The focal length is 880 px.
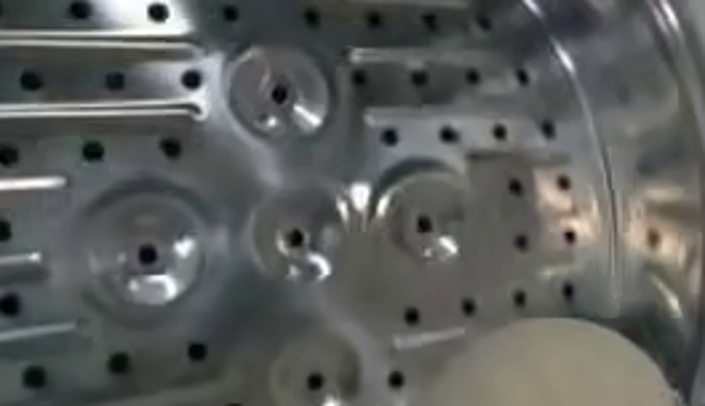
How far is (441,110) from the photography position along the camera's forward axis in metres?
0.356

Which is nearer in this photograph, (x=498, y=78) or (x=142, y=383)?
(x=142, y=383)

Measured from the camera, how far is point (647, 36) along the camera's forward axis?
12.85 inches

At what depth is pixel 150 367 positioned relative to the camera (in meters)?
0.303

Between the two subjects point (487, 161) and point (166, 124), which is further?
point (487, 161)

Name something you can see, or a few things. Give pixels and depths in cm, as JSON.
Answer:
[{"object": "steamer", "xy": [164, 217], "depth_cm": 31.0}]

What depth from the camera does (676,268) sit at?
1.079ft

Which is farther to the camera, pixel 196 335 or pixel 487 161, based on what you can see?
pixel 487 161

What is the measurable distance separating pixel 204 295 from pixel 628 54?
0.604ft

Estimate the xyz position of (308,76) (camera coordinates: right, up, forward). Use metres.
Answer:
(-0.014, 0.046, 0.336)

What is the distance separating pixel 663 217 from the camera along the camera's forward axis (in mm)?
337

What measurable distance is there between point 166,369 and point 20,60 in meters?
0.108

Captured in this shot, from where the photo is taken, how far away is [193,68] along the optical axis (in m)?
0.321

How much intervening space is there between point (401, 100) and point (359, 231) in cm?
5.5

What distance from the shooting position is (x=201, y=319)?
31.1 centimetres

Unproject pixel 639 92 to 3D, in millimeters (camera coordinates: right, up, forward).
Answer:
(115, 45, 342)

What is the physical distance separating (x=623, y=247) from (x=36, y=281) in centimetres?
21.8

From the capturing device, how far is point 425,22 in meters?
0.360
